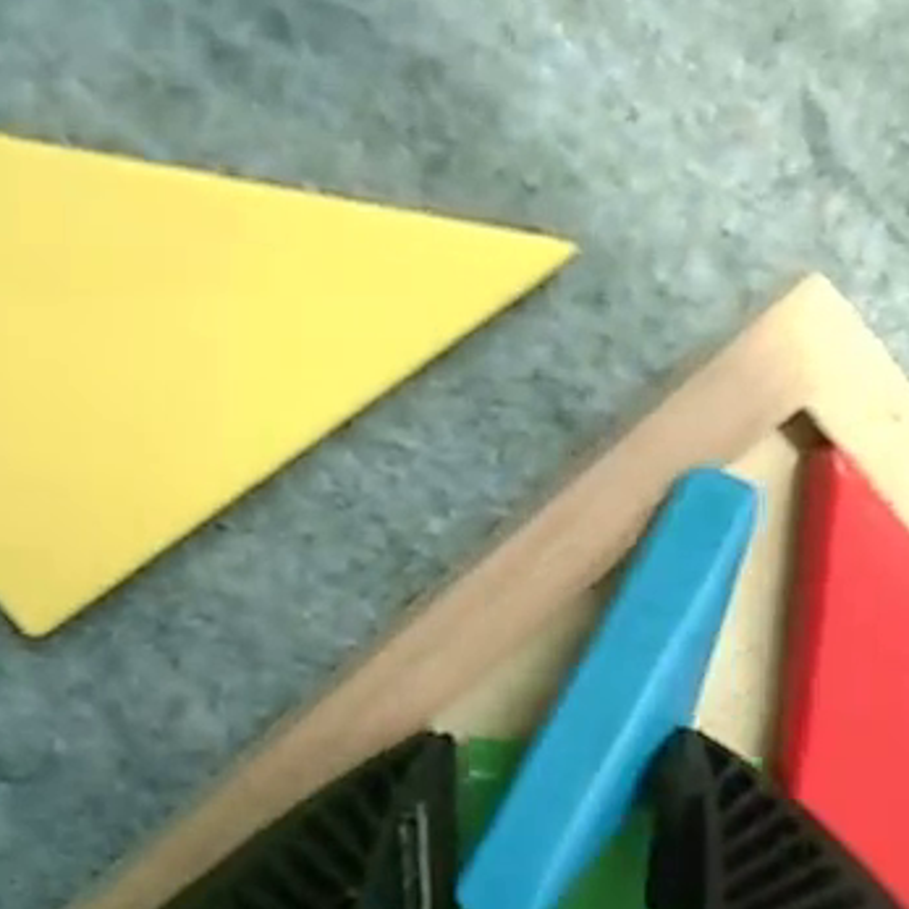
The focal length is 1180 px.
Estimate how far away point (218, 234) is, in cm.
11.0
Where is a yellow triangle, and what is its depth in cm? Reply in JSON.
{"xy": [72, 344], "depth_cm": 11.2}
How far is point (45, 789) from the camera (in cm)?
13.5
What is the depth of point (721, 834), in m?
0.10
